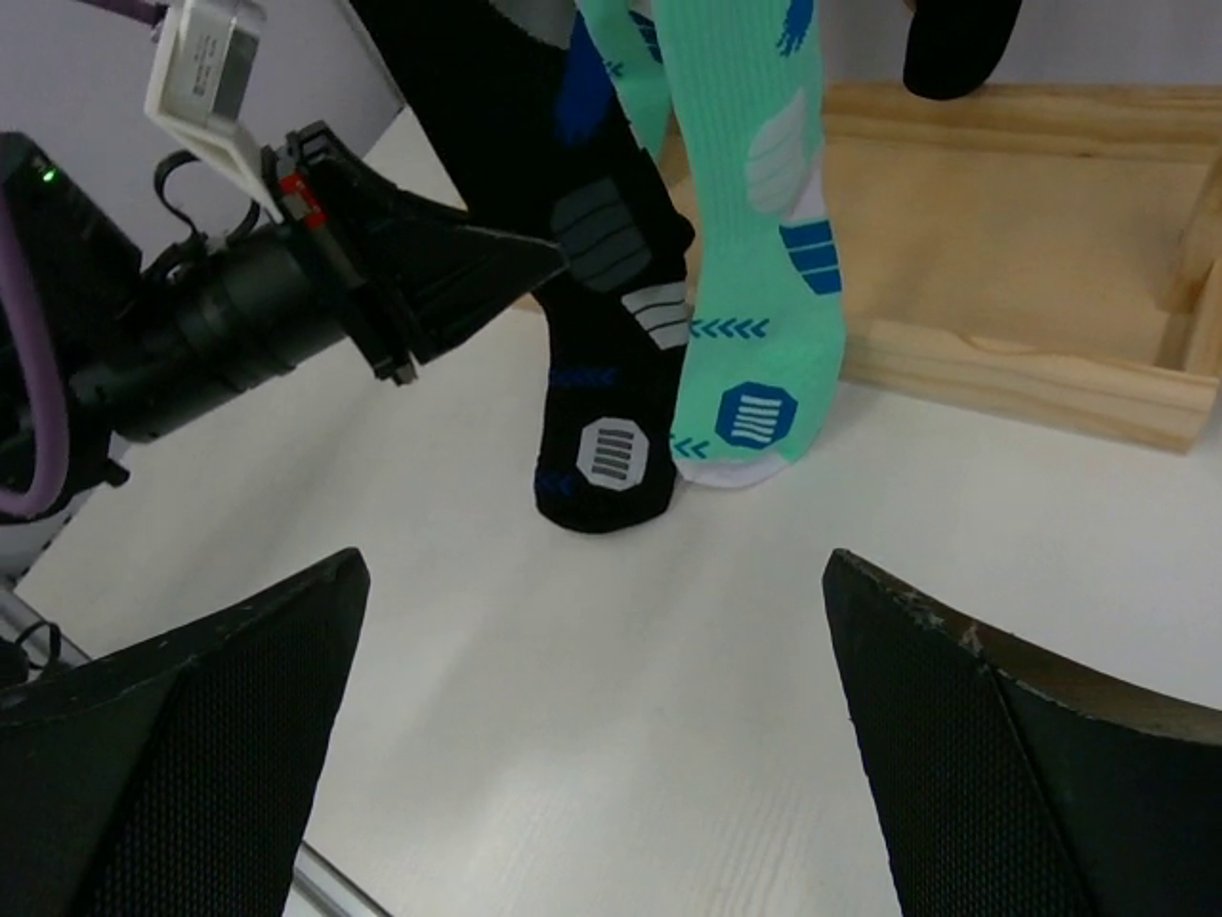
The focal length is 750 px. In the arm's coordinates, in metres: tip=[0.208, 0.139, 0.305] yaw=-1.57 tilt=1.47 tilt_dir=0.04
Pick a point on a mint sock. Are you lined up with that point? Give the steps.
Mint sock: at (745, 65)
Spot straight below the gripper: (792, 808)
Offset right in the image ~ 0.047 m, after correcting for the viewing angle (in raw pixels, the point is left of the landing spot)
Offset up in the image ~ 0.224 m
Image right, in the arm's axes = (cos(yaw), sin(yaw)) = (cos(-1.57), sin(-1.57)) = (0.001, -1.000)
Image up, in the arm's axes = (-sin(yaw), cos(yaw)) = (1.000, 0.001)
Move = offset right * image right + offset up * image up = 0.047 * (0.001, -1.000) + 0.224 * (1.000, 0.001) = (0.224, -0.047) m
Target = tip + move = (0.208, 0.139) + (0.224, -0.047) = (0.432, 0.092) m
Distance to move = sqrt(0.224**2 + (-0.047)**2) = 0.229 m
Lined up (within 0.02 m)? 0.229 >= 0.02, so no
